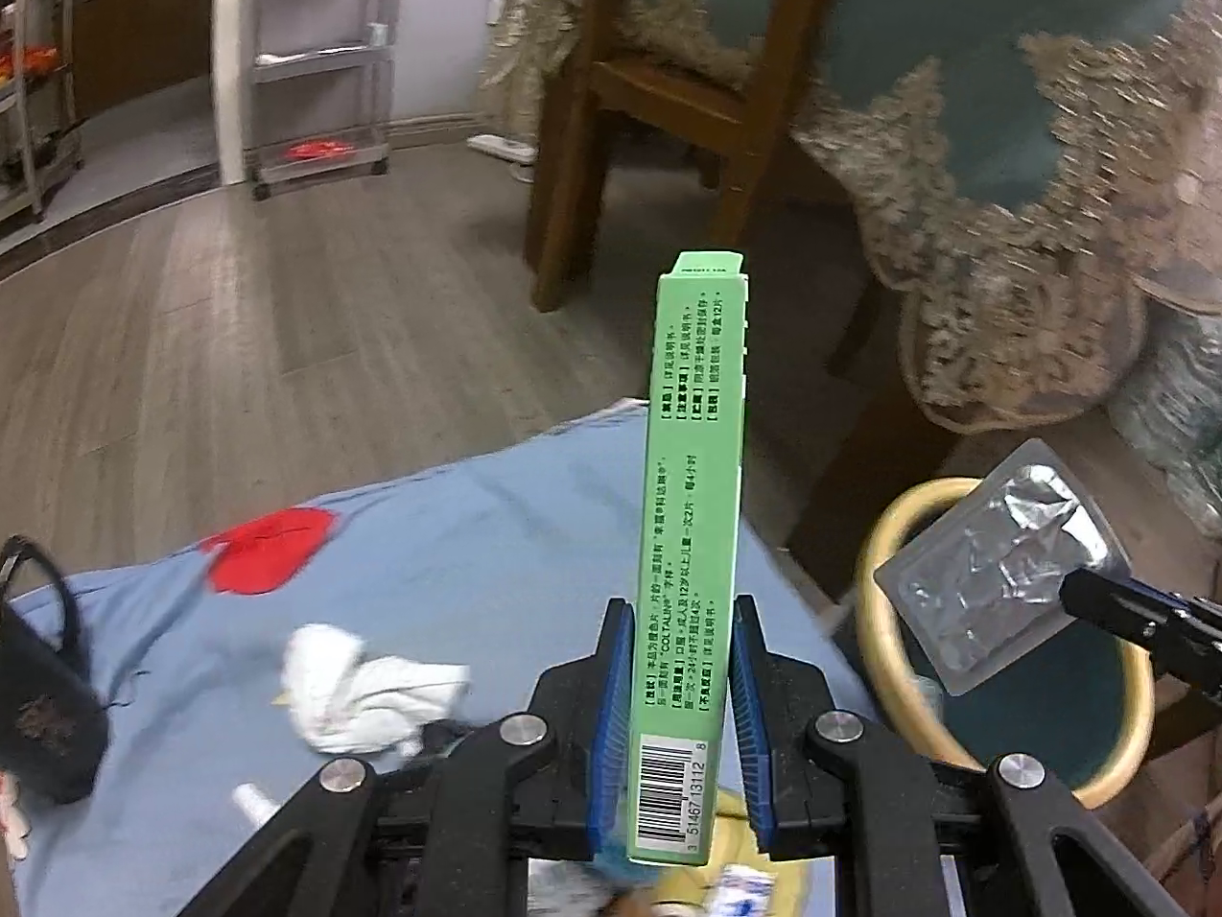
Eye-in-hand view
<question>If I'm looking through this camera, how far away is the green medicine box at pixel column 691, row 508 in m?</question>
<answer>0.103 m</answer>
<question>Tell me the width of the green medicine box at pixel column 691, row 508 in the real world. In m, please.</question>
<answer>0.016 m</answer>
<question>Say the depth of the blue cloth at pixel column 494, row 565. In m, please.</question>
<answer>0.316 m</answer>
